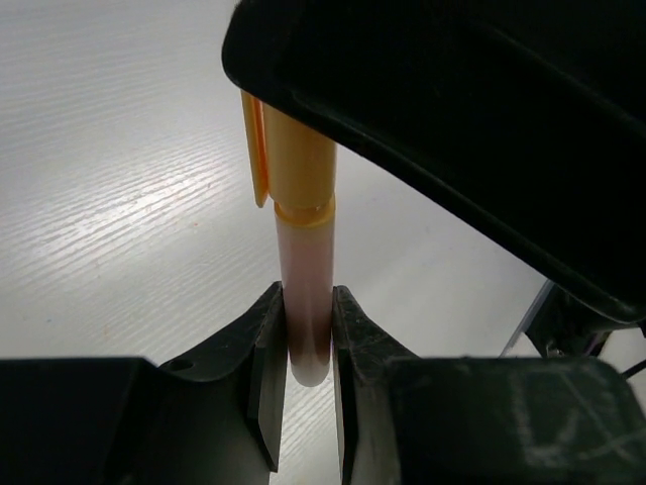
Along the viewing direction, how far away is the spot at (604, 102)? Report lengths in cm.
Close to 5.6 cm.
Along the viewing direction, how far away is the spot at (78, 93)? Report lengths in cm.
Close to 24.8 cm.
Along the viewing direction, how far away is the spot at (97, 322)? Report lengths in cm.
Close to 21.8 cm.
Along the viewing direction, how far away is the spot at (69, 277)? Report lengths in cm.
Close to 21.7 cm.
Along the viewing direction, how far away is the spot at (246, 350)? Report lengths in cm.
Close to 8.4 cm.
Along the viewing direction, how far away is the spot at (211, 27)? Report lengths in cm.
Close to 31.8 cm.
